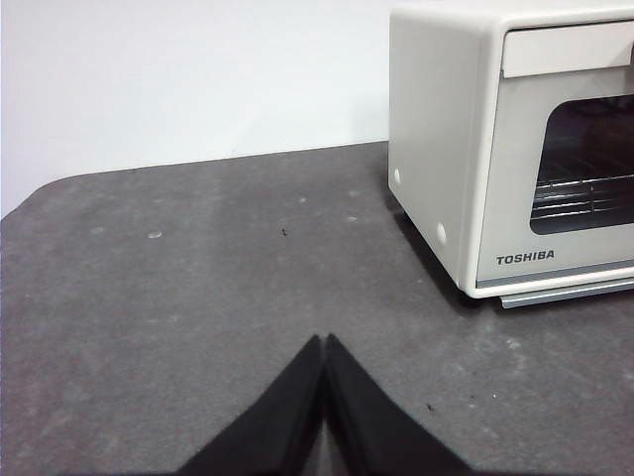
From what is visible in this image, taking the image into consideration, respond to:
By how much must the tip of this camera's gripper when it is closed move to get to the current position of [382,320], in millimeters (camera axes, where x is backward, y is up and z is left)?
(-222, -33, -44)

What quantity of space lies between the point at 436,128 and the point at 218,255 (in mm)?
245

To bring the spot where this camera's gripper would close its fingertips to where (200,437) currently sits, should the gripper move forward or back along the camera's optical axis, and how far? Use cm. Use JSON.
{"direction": "forward", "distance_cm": 14.2}

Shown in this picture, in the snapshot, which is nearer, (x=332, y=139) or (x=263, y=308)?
(x=263, y=308)

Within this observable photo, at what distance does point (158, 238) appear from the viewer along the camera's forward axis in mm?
495

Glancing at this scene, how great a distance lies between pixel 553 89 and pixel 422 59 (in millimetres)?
113

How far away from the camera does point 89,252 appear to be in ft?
1.57

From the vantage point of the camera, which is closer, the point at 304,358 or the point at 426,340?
the point at 304,358

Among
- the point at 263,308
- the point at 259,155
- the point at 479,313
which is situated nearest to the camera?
the point at 479,313

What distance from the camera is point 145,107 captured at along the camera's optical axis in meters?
0.68

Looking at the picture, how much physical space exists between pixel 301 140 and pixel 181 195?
0.23 m

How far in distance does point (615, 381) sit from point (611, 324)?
58 millimetres

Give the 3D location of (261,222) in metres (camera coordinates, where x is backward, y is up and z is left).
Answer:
(-0.511, 0.018, 0.072)

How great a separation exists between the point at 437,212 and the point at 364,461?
0.30 m

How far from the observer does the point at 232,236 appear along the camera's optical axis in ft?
1.59

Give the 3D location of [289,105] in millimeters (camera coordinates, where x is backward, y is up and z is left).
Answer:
(-705, 208, 54)

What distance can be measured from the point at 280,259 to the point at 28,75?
49.3 centimetres

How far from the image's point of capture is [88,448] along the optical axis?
26.4 centimetres

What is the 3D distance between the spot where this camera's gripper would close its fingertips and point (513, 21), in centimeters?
20.4

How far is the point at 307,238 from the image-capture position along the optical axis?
1.547ft

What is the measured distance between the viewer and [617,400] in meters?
0.27

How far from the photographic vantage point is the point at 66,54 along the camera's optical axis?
2.066 ft

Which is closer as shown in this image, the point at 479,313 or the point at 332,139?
the point at 479,313

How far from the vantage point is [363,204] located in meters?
0.54

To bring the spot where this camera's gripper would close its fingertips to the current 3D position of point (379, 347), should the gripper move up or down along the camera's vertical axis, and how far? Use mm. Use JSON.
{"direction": "down", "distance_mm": 48}

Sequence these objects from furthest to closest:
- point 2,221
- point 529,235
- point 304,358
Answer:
point 2,221
point 529,235
point 304,358

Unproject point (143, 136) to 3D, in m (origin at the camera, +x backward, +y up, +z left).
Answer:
(-0.697, 0.158, 0.280)
